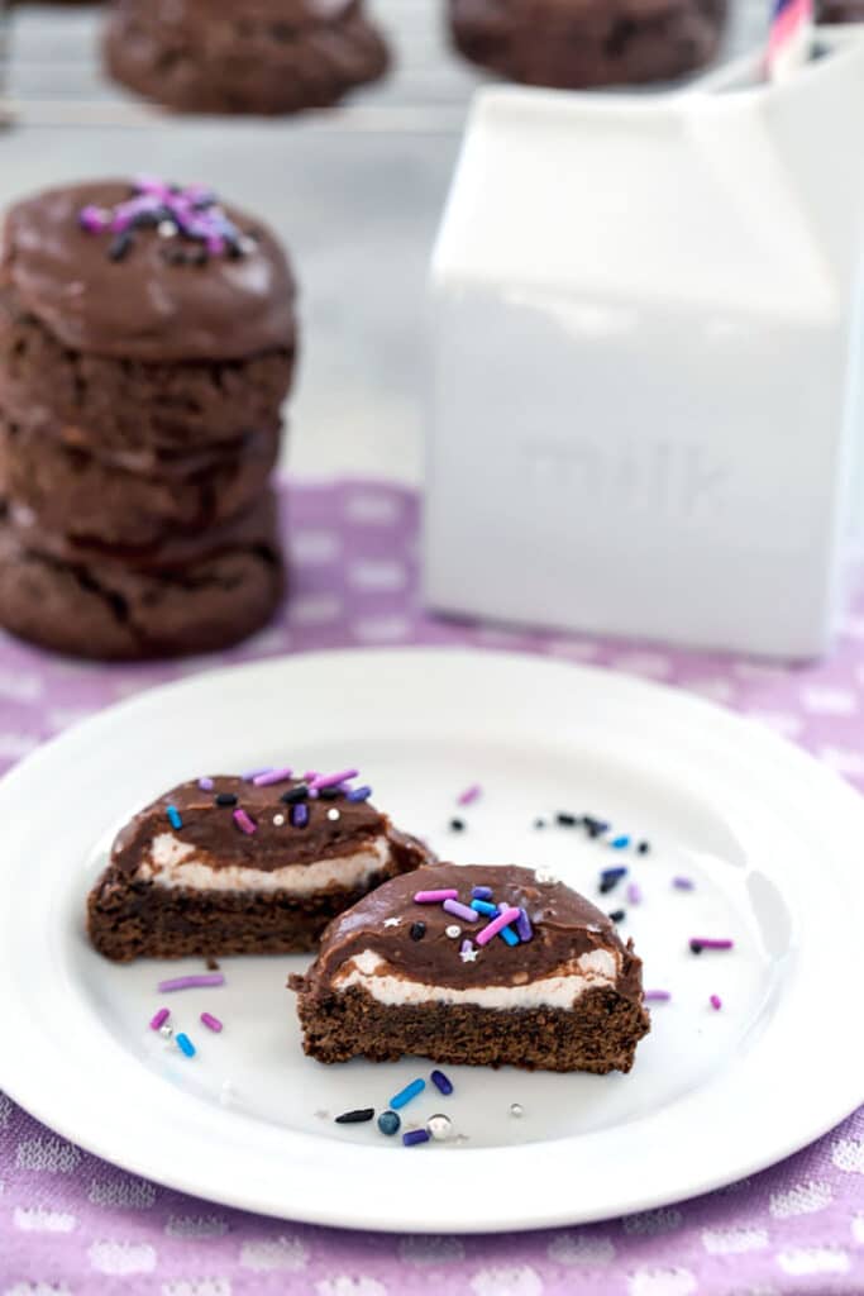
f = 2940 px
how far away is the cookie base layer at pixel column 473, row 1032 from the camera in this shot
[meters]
It's roughly 0.539 meters from the lens.

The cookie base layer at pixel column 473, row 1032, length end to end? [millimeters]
I'd guess 62 millimeters.

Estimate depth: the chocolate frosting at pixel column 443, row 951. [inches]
21.0 inches.

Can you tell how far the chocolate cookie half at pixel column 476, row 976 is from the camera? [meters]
Around 0.535 meters.

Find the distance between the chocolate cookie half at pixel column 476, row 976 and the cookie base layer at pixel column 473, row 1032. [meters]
That's roughly 0.012 meters.

